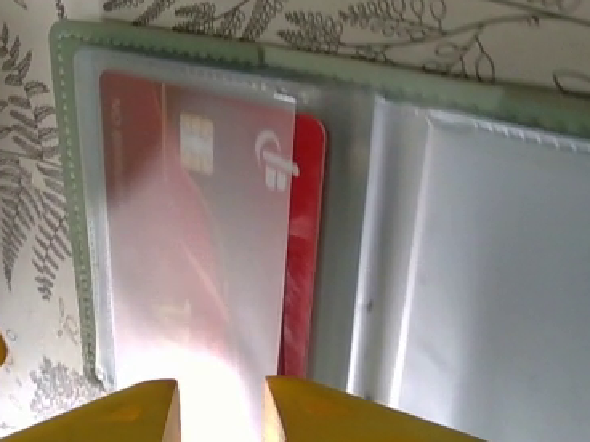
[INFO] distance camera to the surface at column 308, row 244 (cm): 11
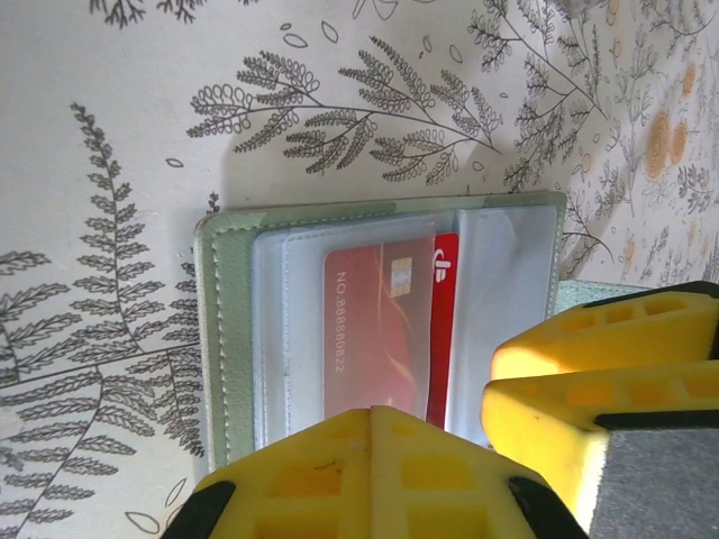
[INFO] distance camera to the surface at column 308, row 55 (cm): 10
